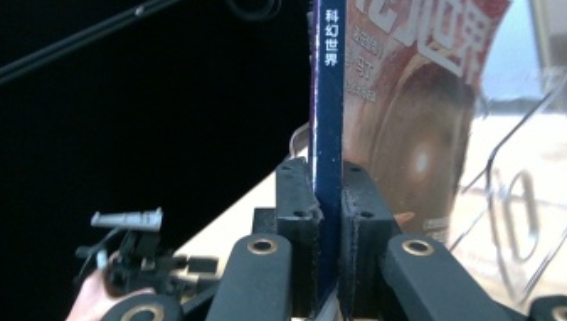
Input: In terms of depth, which comes first from the camera: pixel 544,29 or pixel 19,252?
Output: Pixel 19,252.
Input: Report the depth value at pixel 105,98.
Output: 4.2 ft.
Input: Distance between pixel 15,178 and pixel 105,98 please
Output: 1.2 ft.
Input: In this picture, how far from the camera is pixel 130,73?
Output: 4.3 ft.
